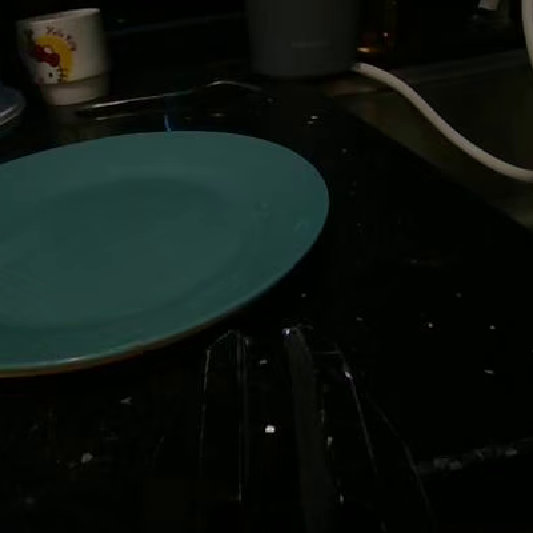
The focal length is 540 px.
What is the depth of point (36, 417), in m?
0.179
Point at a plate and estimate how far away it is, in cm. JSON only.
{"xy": [77, 256], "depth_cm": 26.4}
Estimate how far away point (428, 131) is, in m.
0.575
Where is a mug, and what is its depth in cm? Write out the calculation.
Position in the image: (63, 44)
Edges: (57, 14), (72, 103)
Apparent span = √((72 - 57)² + (103 - 14)²) = 90 px
True span ≈ 8.3 cm
Depth = focal length · true span / apparent span = 540 · 8.3 / 90 = 49.8 cm
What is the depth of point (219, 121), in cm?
44.5
